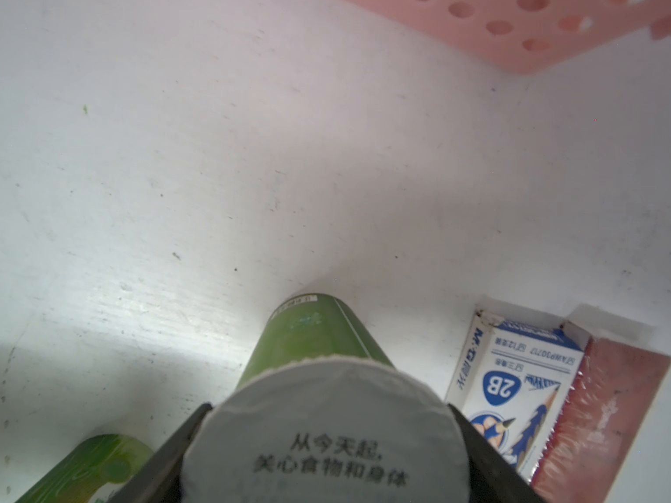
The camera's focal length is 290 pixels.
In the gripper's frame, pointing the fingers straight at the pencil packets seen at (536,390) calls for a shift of 10 centimeters right and 3 centimeters down.
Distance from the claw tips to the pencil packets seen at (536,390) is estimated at 11 centimeters.
